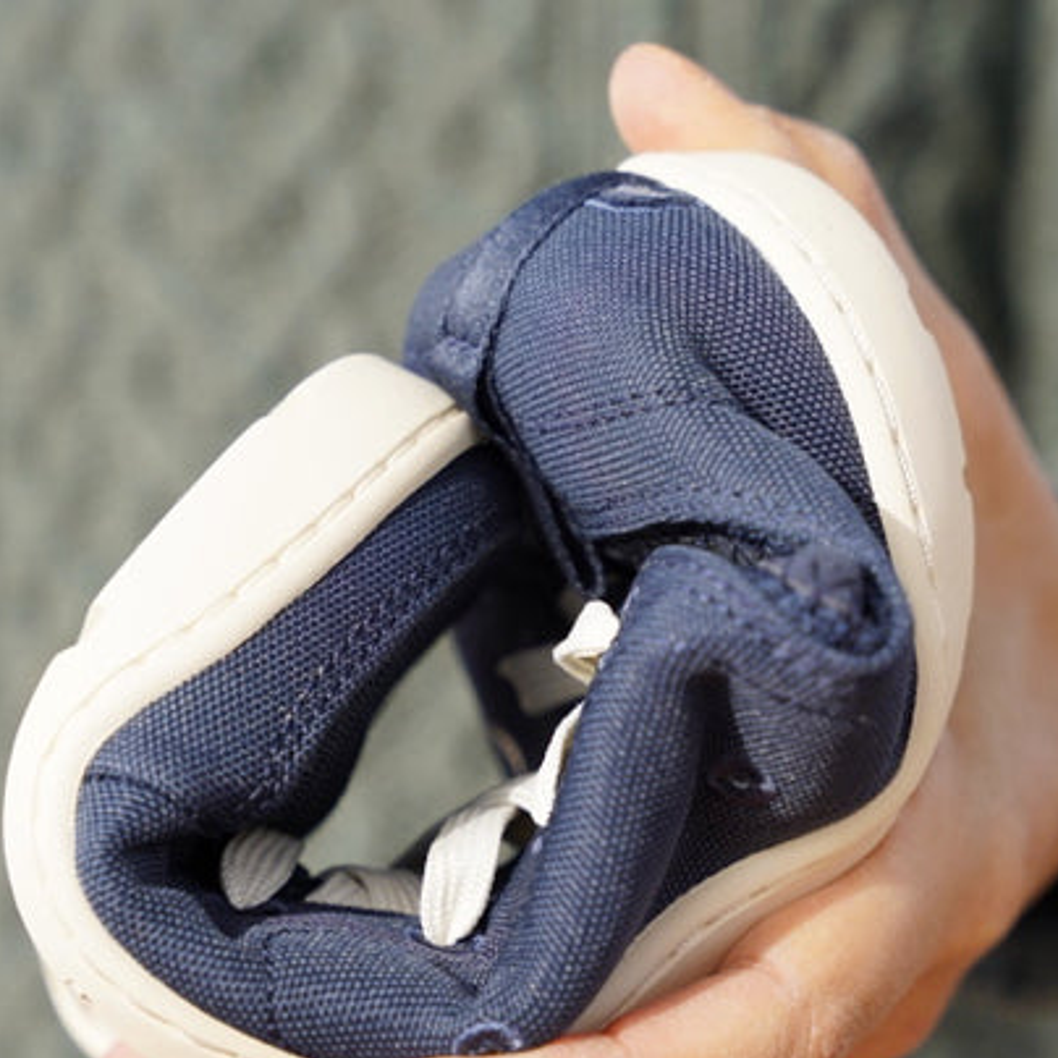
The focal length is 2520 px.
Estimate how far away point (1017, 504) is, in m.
0.316
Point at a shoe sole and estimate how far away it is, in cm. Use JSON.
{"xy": [341, 501], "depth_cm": 27.5}
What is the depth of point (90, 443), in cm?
41.8
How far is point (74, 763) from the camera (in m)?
0.271
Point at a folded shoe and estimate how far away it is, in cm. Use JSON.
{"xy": [611, 713], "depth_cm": 26.3}
